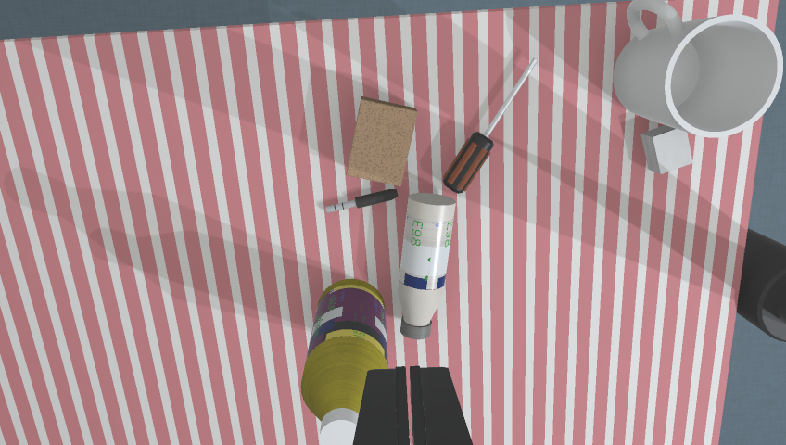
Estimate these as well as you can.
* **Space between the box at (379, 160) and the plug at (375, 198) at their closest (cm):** 1.0
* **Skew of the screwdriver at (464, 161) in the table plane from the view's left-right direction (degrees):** 59
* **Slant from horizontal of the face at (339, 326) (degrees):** 90
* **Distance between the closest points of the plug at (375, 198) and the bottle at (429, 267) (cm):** 1.2
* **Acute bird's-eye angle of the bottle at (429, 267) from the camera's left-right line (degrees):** 84
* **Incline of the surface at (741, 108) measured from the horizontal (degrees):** 88
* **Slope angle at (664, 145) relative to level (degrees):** 0
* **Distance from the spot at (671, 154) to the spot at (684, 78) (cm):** 6.9
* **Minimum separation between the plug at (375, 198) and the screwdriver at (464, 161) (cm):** 4.4
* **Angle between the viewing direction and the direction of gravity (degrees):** 17
